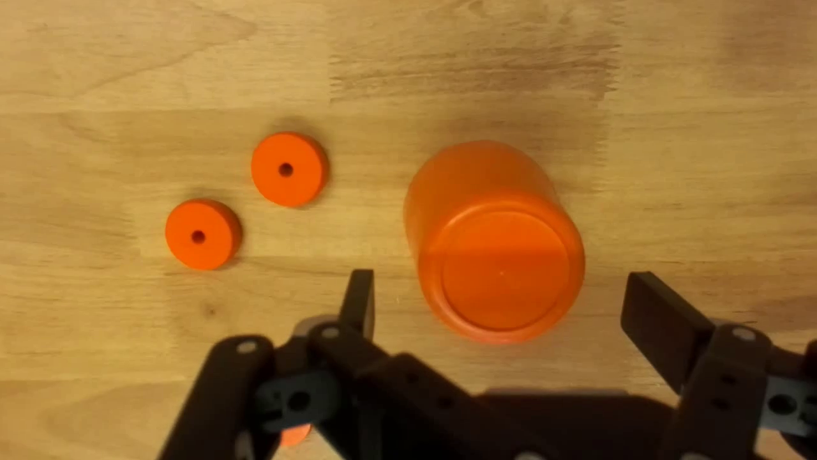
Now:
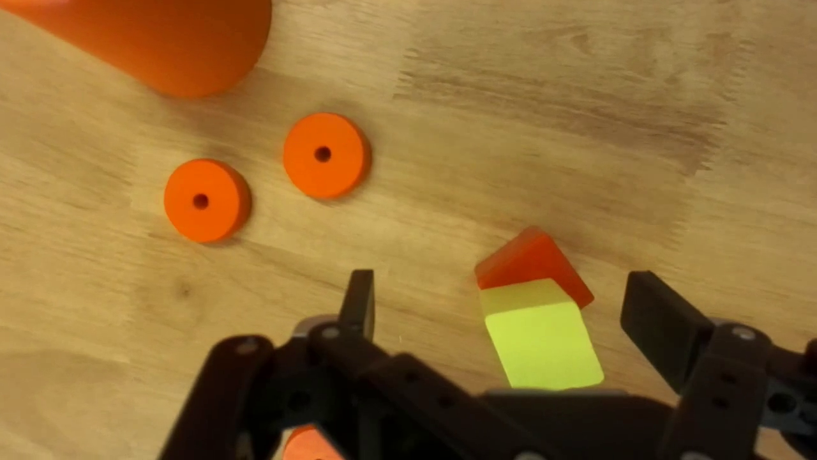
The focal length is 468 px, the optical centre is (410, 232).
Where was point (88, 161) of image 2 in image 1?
[93, 229]
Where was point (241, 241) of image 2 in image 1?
[243, 258]
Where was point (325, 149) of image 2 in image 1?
[287, 165]
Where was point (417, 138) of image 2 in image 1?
[361, 132]
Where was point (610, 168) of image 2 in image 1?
[531, 112]
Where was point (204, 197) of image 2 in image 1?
[200, 232]
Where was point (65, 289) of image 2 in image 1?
[113, 336]
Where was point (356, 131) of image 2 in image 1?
[308, 142]
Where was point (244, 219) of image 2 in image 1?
[239, 240]
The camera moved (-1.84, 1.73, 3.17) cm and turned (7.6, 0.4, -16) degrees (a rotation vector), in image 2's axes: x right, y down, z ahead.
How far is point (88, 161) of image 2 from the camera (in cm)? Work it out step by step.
In image 1: (93, 229)
Lens distortion: small
Corrected for the turn = (93, 229) rotated by (-7.6, -0.4, 16) degrees = (94, 203)
Shift in y = 203 - 161 = 42 px
Pixels from centre = 203 - 232 = -29 px
Depth = (focal length * move down - pixels from centre * move ahead) / shift = (468 * 1.73 - (-29) * 3.17) / 42 = (809.64 - (-91.93)) / 42 = 901.57 / 42 = 21.5 cm
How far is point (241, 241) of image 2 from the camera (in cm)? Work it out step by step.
In image 1: (243, 258)
Lens distortion: small
Corrected for the turn = (243, 258) rotated by (-7.6, -0.4, 16) degrees = (228, 272)
Shift in y = 272 - 241 = 31 px
Pixels from centre = 272 - 232 = 40 px
Depth = (focal length * move down - pixels from centre * move ahead) / shift = (468 * 1.73 - 40 * 3.17) / 31 = (809.64 - 126.8) / 31 = 682.84 / 31 = 22.0 cm
